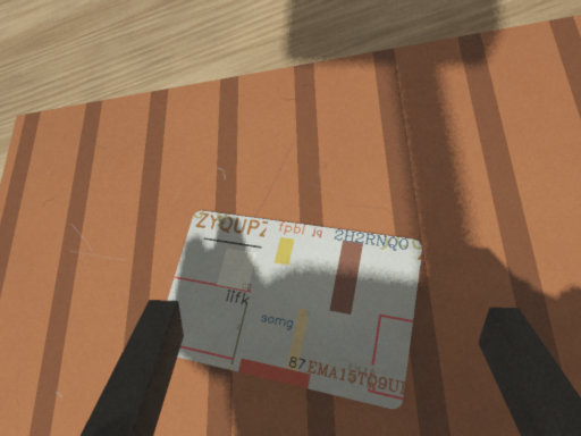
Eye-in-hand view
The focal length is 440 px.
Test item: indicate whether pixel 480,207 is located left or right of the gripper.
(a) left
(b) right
b
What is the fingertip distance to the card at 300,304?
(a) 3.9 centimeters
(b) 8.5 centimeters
a
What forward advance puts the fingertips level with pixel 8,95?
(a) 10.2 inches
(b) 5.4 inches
b
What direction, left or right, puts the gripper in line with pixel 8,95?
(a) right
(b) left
b
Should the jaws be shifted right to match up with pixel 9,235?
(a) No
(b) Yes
a
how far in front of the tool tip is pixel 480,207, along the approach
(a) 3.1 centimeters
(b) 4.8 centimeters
b
